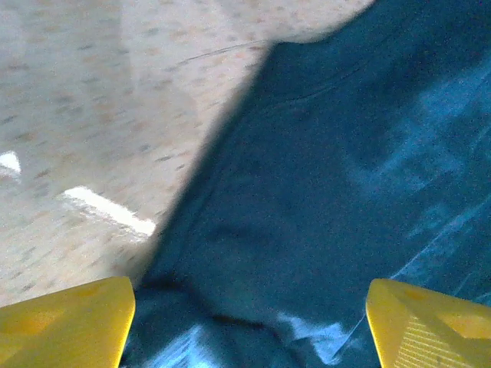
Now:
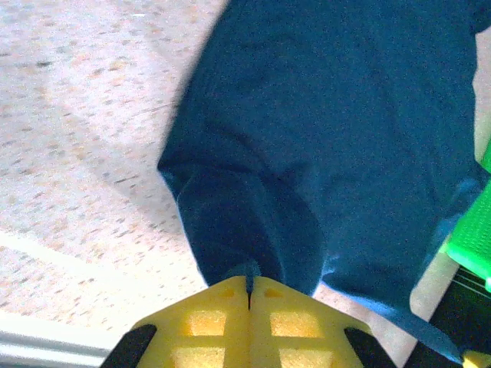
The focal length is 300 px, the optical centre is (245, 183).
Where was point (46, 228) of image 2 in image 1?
[55, 221]
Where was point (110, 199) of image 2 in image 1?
[147, 185]
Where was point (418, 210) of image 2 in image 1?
out of view
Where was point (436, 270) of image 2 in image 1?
out of view
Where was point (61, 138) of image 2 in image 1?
[76, 86]
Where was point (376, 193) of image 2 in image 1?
out of view
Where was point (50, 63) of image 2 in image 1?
out of view
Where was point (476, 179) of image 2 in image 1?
out of view
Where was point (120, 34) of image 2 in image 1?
out of view
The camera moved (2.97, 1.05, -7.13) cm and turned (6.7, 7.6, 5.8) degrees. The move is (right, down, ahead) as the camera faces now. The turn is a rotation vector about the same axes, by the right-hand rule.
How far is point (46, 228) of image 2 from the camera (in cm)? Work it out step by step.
Match in image 1: (55, 221)
Lens distortion: small
Without the rotation = (55, 221) rotated by (-6.7, -7.6, -5.8) degrees = (-5, 287)
Parallax in y = 287 - 228 = 59 px
Pixels from centre = 287 - 183 = 104 px
Depth = (focal length * move down - pixels from centre * move ahead) / parallax = (300 * 1.05 - 104 * (-7.13)) / 59 = (315 - (-741.52)) / 59 = 1056.52 / 59 = 17.9 cm
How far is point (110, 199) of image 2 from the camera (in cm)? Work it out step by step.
Match in image 1: (147, 185)
Lens distortion: small
Without the rotation = (147, 185) rotated by (-6.7, -7.6, -5.8) degrees = (102, 234)
Parallax in y = 234 - 199 = 35 px
Pixels from centre = 234 - 183 = 51 px
Depth = (focal length * move down - pixels from centre * move ahead) / parallax = (300 * 1.05 - 51 * (-7.13)) / 35 = (315 - (-363.63)) / 35 = 678.63 / 35 = 19.4 cm
